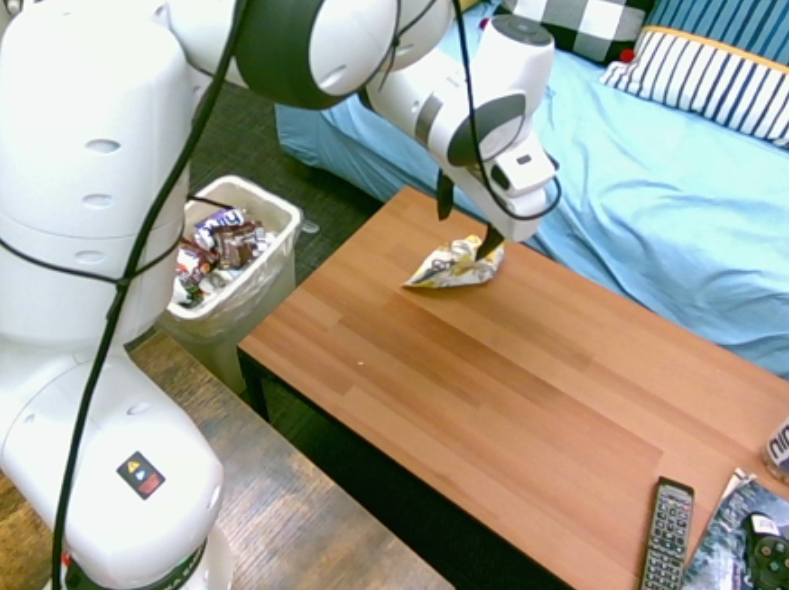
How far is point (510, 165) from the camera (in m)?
0.83
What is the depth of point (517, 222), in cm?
85.2
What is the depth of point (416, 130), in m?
0.76
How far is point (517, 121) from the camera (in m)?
0.75
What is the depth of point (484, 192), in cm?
89.7
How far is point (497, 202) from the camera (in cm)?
88.0
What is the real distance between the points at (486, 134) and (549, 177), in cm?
15.3
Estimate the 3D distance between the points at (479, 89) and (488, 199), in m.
0.20
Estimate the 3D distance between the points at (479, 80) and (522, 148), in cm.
14.4
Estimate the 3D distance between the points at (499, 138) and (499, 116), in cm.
3.2
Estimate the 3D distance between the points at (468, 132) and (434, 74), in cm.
7.5
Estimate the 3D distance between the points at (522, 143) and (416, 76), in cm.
17.1
